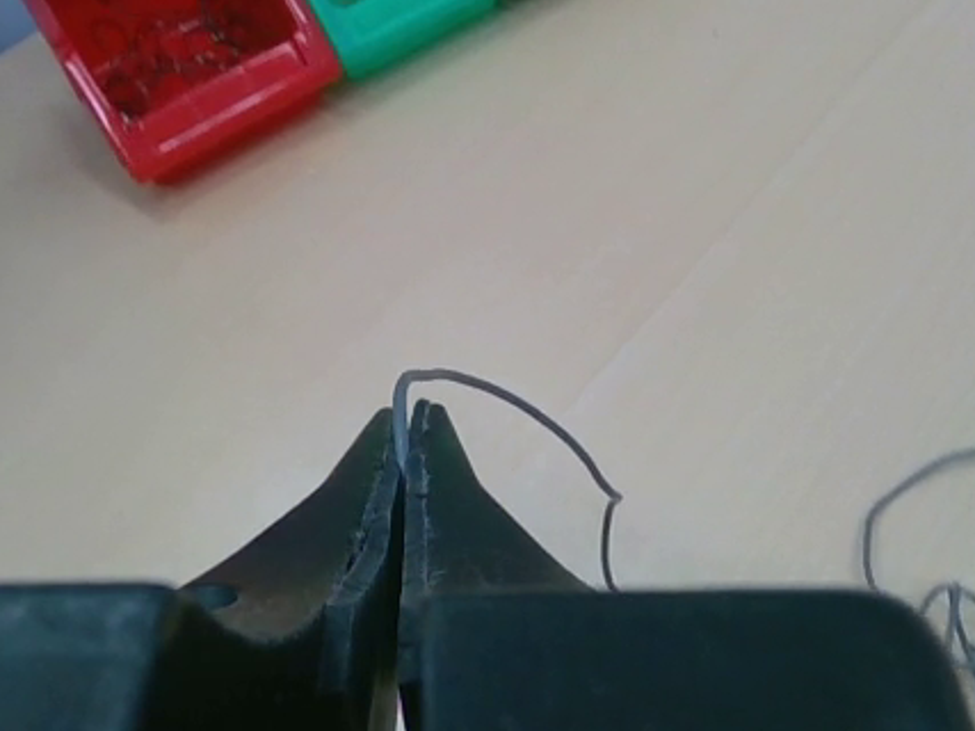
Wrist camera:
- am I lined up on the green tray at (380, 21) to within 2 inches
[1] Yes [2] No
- 2
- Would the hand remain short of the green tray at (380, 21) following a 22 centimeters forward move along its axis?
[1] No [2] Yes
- 2
